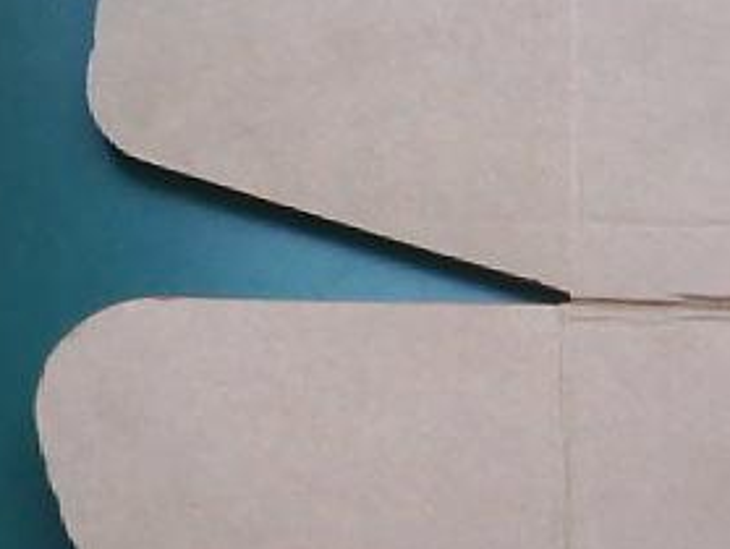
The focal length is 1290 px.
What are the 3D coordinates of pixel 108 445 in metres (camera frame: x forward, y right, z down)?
(0.240, -0.046, 0.031)

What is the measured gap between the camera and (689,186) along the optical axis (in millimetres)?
250

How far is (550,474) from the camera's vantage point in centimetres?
22.8

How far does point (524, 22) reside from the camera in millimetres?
271

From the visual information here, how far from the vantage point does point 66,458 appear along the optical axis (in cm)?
23.9

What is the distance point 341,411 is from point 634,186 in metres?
0.073

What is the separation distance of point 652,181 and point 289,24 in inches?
3.30

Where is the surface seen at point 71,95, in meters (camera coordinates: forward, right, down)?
(0.275, -0.060, -0.037)

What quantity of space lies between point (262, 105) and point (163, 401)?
0.066m

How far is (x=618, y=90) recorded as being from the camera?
0.857 ft

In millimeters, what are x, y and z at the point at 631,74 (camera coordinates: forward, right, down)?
(263, 54, -41)

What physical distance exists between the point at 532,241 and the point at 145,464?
8.3 centimetres

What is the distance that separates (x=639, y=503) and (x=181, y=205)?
0.107 meters

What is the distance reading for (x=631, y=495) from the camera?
224 mm

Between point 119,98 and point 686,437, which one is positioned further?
point 119,98

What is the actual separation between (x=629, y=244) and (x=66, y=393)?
0.109 meters

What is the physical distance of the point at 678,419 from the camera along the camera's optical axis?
0.230 metres

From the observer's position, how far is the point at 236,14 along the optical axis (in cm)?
27.9

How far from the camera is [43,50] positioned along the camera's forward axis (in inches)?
11.04
